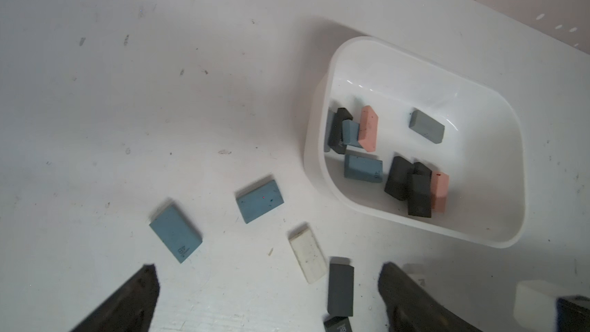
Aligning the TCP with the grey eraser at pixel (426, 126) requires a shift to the right.
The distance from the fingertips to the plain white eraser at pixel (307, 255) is 15.5 cm.
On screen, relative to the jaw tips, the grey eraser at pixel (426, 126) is higher.
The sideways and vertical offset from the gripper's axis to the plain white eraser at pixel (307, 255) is 4.2 cm to the right and 11.2 cm down.
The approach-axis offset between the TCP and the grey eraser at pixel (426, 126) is 21.3 cm.
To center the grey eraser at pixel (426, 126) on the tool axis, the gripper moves 20.7 cm to the right and 2.9 cm down.
